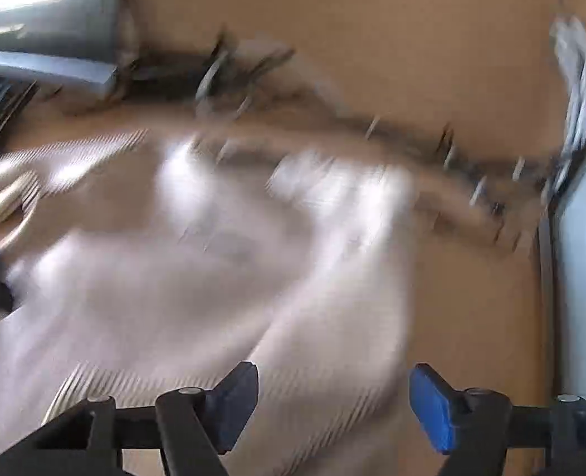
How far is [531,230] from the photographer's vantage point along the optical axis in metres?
0.362

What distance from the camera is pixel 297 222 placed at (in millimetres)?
292

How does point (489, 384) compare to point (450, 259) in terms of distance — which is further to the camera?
point (450, 259)

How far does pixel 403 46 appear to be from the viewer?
0.357m

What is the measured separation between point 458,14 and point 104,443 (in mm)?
391

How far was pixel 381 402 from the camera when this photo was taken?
0.226m

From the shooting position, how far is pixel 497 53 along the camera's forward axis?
322 mm

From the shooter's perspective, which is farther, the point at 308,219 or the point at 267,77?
the point at 267,77

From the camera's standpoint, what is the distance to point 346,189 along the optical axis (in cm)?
31.8

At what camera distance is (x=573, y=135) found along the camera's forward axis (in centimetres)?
32.2

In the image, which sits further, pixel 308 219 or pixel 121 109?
pixel 121 109

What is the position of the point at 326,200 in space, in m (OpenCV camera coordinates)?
(0.024, -0.028, 0.309)

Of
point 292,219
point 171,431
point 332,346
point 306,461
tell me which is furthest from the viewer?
point 292,219

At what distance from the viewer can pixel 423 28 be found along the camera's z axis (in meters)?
0.338

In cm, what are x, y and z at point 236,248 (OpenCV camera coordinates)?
(-3.7, 0.7, 27.5)

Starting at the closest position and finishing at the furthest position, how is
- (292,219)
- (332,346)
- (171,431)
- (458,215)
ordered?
1. (171,431)
2. (332,346)
3. (292,219)
4. (458,215)

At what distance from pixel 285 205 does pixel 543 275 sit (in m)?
0.244

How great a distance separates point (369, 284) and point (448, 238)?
13.8 cm

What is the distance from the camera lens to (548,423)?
7.1 cm

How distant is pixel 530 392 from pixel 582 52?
29.6cm

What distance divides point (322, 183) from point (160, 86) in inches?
10.56

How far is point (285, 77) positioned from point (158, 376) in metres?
0.327

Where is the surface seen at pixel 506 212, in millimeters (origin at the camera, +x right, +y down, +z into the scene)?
(209, -29, 376)
